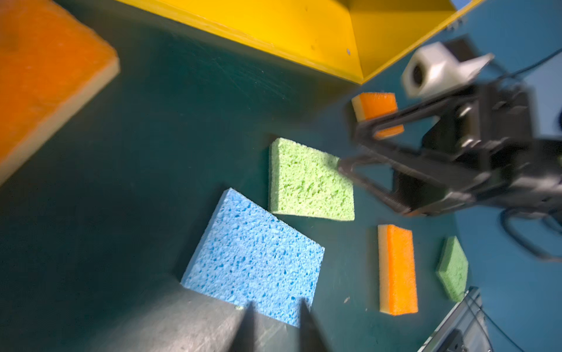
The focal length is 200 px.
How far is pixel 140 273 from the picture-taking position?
13.4 centimetres

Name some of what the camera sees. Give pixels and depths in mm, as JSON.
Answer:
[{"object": "light blue sponge", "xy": [252, 253], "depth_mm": 164}]

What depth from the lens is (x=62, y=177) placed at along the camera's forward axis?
11.9cm

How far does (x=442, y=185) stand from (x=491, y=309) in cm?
62.5

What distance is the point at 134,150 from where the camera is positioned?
0.464 ft

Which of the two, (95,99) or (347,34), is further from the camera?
(347,34)

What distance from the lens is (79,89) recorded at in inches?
4.55

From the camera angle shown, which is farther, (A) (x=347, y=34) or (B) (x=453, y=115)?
(A) (x=347, y=34)

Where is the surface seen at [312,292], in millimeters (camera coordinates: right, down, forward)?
(35, 94, 195)

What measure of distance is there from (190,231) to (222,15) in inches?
7.47

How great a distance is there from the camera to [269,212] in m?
0.178

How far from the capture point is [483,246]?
1.675 feet

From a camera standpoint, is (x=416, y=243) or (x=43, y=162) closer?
(x=43, y=162)

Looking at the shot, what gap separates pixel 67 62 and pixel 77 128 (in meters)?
0.035

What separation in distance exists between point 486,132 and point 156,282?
0.236 metres

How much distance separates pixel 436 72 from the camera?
6.54 inches

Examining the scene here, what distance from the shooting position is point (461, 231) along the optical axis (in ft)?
1.762

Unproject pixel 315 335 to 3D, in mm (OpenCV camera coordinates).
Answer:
(14, 48, 70)
